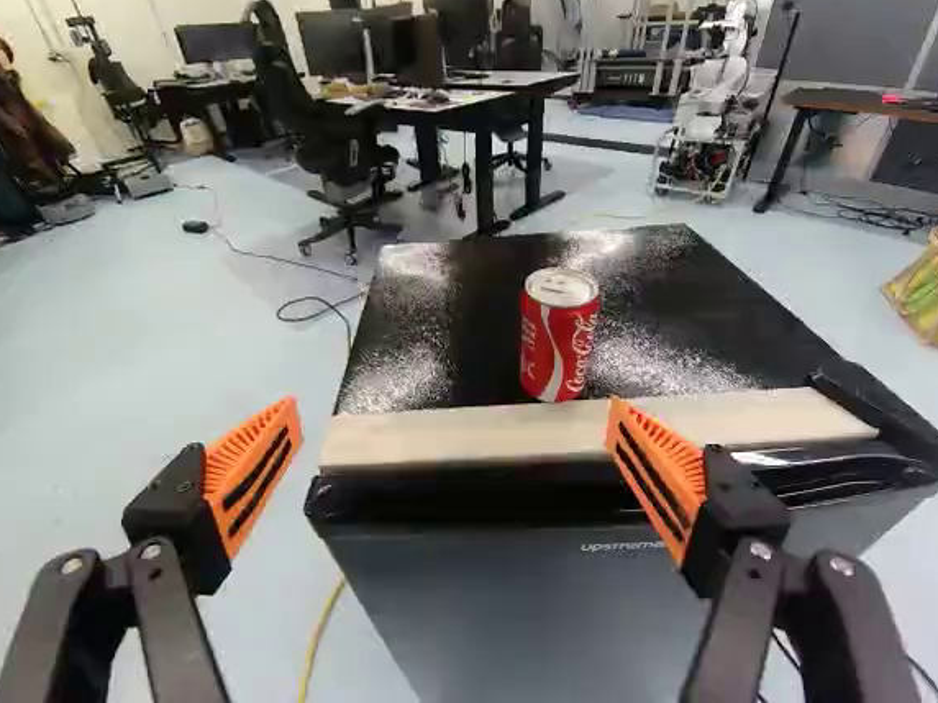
In reality, the red soda can is 56 mm wide.
The distance between the lens and the mini fridge is 371 mm.
The actual distance between the red soda can and the mini fridge is close to 267 mm.
A ruler laid along the red soda can would read about 113 mm.
